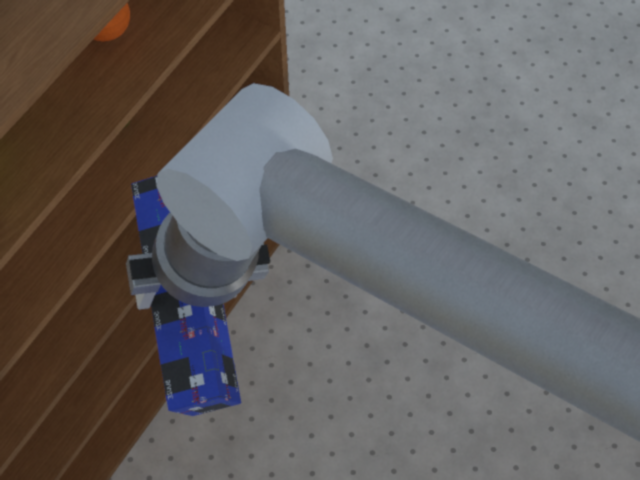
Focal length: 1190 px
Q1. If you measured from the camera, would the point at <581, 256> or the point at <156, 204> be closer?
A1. The point at <156, 204>.

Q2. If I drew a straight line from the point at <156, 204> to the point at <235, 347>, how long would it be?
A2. 0.93m.

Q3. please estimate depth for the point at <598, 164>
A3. 2.02m.

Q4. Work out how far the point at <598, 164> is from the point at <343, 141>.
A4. 0.44m.

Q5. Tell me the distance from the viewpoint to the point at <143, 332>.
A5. 1.66m.

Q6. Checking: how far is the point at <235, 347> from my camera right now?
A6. 1.83m.

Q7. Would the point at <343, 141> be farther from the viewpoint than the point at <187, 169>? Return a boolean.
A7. True

